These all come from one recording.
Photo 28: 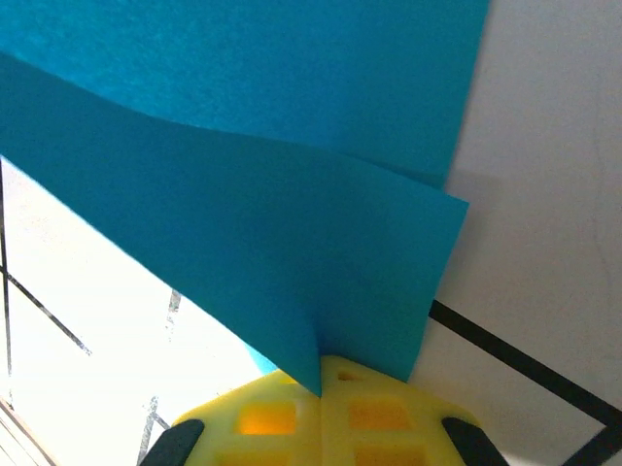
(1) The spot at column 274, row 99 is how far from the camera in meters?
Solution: The depth is 0.079 m.
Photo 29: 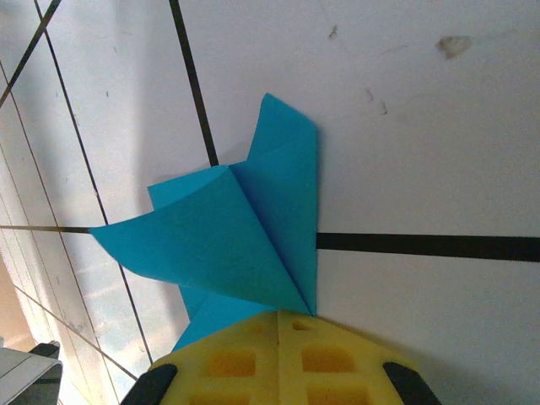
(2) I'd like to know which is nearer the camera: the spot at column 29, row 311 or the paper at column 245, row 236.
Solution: I'd say the paper at column 245, row 236.
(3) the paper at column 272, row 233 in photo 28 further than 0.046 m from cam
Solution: Yep
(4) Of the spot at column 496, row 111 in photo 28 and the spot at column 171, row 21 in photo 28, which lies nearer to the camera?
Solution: The spot at column 496, row 111 in photo 28 is nearer the lens.
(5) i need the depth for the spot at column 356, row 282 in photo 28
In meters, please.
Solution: That's 0.081 m.
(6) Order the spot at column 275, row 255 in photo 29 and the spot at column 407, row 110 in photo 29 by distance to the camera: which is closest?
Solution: The spot at column 407, row 110 in photo 29 is nearer.
